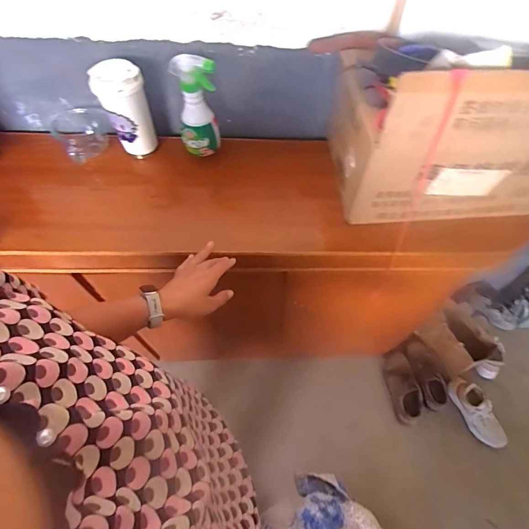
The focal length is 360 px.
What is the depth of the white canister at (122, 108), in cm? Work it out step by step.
Edge pixels: (103, 60), (155, 151)
True size ≈ 21.0 cm
Size in the image = √((155 − 103)² + (151 − 60)²) = 105 px
Distance from the camera = focal length × true size / size in the image = 360 × 21.0 / 105 = 72.0 cm
